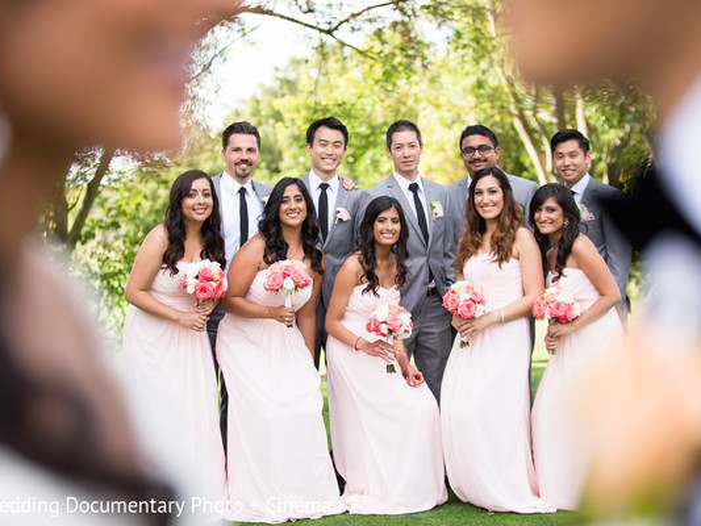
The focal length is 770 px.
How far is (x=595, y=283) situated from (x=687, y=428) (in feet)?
19.8

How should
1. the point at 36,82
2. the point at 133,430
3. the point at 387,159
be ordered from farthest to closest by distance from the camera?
the point at 387,159 > the point at 133,430 > the point at 36,82

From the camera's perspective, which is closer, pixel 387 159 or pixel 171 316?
pixel 171 316

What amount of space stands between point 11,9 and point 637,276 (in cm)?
58

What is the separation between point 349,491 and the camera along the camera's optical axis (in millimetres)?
6540

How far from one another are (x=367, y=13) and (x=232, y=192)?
7.29 ft

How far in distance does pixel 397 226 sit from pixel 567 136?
1.85m

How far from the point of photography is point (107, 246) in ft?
21.2

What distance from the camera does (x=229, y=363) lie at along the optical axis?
6.48 m

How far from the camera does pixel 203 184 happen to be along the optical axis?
6.45 meters

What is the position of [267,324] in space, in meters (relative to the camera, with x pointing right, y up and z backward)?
(-0.71, -0.52, -6.57)

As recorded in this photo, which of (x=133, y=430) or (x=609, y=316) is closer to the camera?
(x=133, y=430)

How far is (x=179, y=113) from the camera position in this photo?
0.51 meters

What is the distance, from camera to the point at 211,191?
6.55m

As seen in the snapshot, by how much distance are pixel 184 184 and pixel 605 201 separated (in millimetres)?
5943

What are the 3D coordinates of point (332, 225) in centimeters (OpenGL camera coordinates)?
(-18, 36, -742)

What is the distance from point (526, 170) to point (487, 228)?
39.1 feet

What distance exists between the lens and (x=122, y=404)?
21.4 inches

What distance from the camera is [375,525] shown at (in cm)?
579

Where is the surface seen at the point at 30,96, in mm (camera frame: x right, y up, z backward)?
(-194, 101, -468)

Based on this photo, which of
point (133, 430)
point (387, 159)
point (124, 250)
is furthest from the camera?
point (387, 159)

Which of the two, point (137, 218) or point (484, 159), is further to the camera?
point (137, 218)

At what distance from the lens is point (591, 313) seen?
6.21 metres
